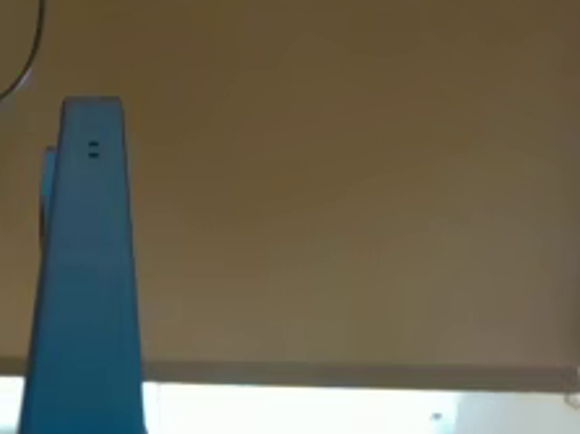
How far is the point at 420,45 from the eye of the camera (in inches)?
37.35

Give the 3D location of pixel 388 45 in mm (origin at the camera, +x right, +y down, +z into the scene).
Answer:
(100, -184, 944)

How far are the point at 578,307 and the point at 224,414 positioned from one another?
7.194ft

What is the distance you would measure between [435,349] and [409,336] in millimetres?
37

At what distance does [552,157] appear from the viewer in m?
1.015

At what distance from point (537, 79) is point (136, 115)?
432 mm

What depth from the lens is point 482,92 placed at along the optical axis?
97.6 centimetres

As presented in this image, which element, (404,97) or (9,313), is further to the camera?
(9,313)

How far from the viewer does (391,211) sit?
101.8 centimetres

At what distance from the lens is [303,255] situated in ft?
3.377

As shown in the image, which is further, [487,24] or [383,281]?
[383,281]

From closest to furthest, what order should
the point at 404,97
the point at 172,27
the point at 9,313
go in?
the point at 172,27 < the point at 404,97 < the point at 9,313

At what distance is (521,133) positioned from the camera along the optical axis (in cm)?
100.0

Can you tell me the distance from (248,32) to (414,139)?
0.221 meters

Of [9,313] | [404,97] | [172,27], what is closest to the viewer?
[172,27]

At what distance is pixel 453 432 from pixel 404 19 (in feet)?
8.283

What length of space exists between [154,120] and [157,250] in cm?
16.2

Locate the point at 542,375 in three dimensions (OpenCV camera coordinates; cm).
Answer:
(29.6, 19.2, 111.6)

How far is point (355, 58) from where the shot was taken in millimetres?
944

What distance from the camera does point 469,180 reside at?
1014mm

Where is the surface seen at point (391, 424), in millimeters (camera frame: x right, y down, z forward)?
(345, 750, 3204)

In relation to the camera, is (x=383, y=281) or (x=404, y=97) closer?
(x=404, y=97)

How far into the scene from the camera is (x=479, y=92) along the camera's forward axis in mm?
975
